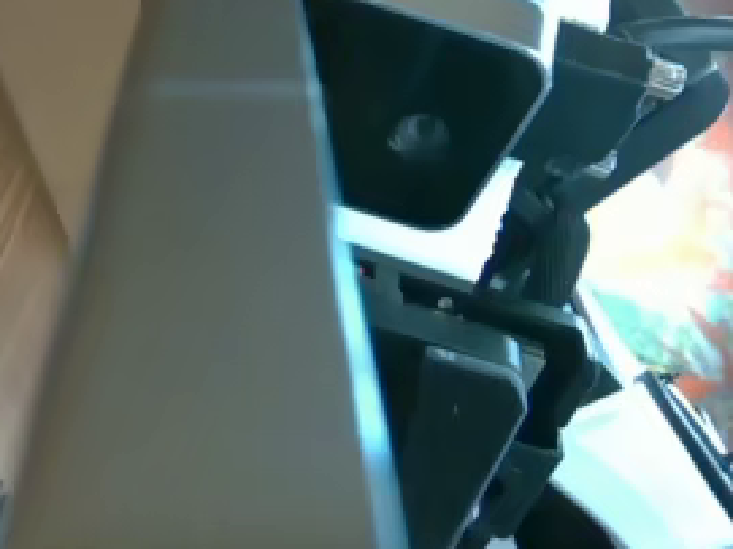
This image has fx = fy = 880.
[request] Depth reading at the spot at pixel column 63, row 212, in centimetres?
[reply] The spot at pixel column 63, row 212 is at a depth of 92.2 centimeters.
[request] Compute the depth of the spot at pixel column 720, row 41 in camera coordinates. Give it in centimetres.
[reply] The camera's distance to the spot at pixel column 720, row 41 comes out to 20.7 centimeters.
[request] Am I right that the spot at pixel column 9, row 252 is closer to the camera than the spot at pixel column 306, row 4, or not? Return a boolean.
[reply] False
[request] What's the camera's distance to the spot at pixel column 691, row 336, in centimetres?
[reply] The range from the camera to the spot at pixel column 691, row 336 is 276.8 centimeters.
